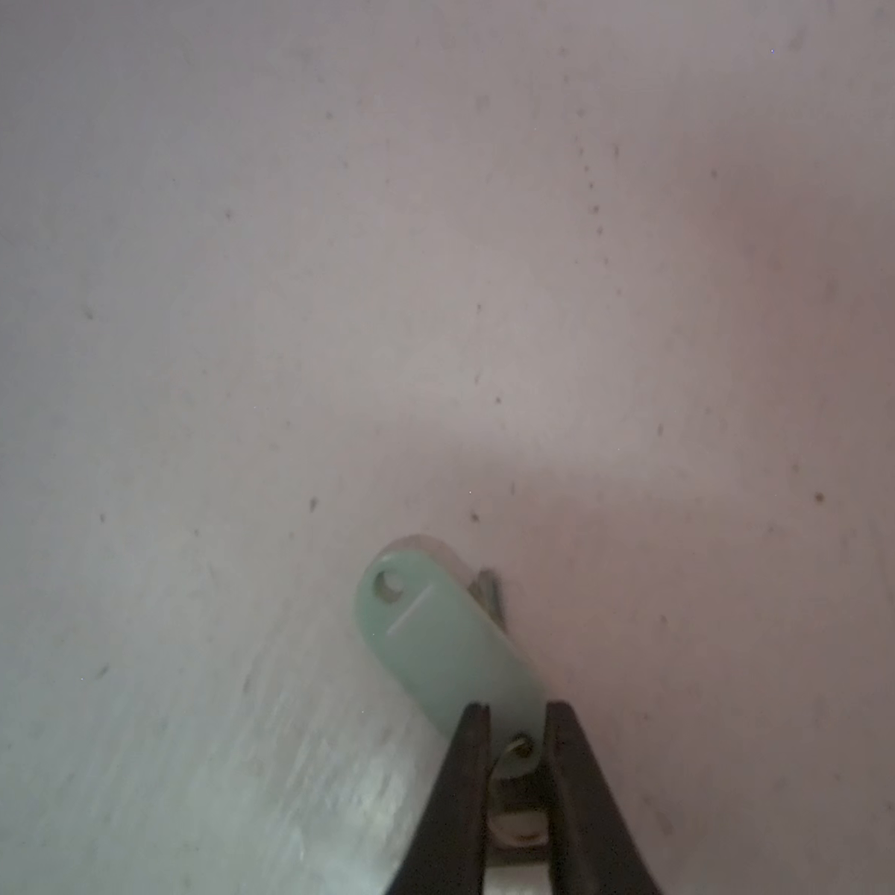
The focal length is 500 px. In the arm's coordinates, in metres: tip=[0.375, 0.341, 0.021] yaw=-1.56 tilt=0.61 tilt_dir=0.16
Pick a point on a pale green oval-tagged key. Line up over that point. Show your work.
Pale green oval-tagged key: at (444, 643)
Spot straight below the gripper: (508, 723)
Gap right in the picture ~ -0.013 m
Gap up in the picture ~ 0.014 m
Picture right, in the arm's axes = (cos(yaw), sin(yaw)) = (cos(-1.56), sin(-1.56)) = (0.011, -1.000)
Picture up, in the arm's axes = (-sin(yaw), cos(yaw)) = (1.000, 0.011)
Move = gap right * picture right + gap up * picture up = -0.013 * (0.011, -1.000) + 0.014 * (1.000, 0.011) = (0.014, 0.013) m
Goal = tip + move = (0.375, 0.341) + (0.014, 0.013) = (0.389, 0.354) m
Distance to move = sqrt(0.014**2 + 0.013**2) = 0.019 m
Already lined up (within 0.02 m)? 0.019 < 0.02, so yes
